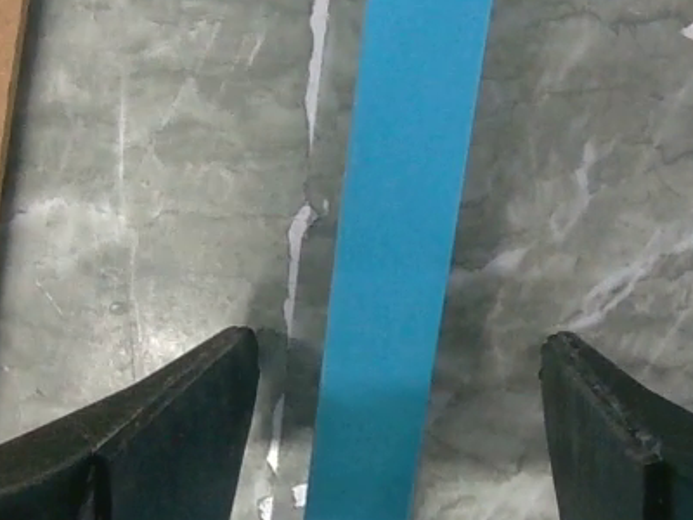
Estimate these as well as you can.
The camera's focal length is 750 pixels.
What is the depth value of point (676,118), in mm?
Approximately 137 mm.
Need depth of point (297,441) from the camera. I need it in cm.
16.2 cm, roughly.
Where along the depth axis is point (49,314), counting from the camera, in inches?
It's 6.3 in away.
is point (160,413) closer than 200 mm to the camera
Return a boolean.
true
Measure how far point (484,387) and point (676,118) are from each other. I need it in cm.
Somewhere around 6.6 cm.
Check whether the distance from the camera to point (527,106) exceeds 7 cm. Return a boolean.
true
